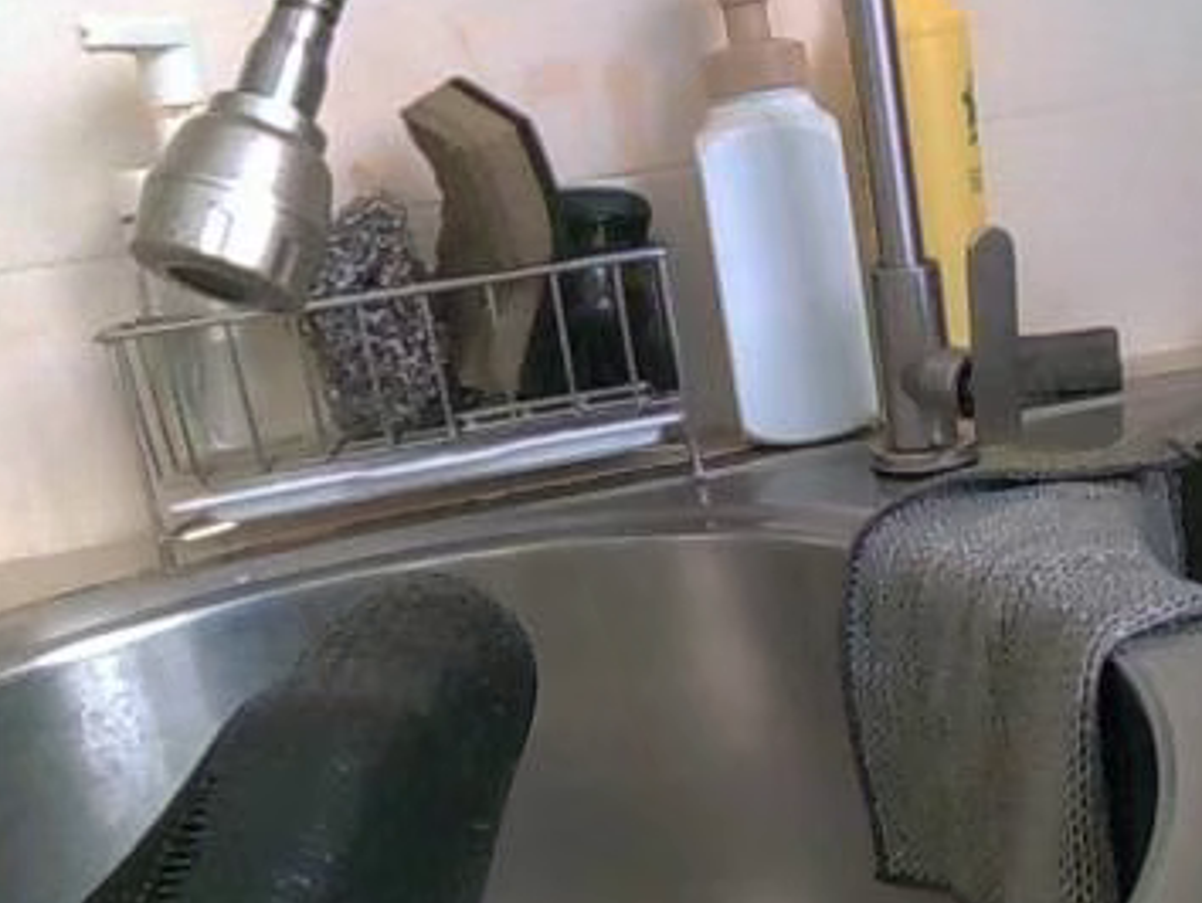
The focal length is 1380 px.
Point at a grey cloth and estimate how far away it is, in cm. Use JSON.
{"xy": [1010, 575], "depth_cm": 36.6}
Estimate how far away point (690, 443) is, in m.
0.524
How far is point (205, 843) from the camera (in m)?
0.065
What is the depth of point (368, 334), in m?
0.493
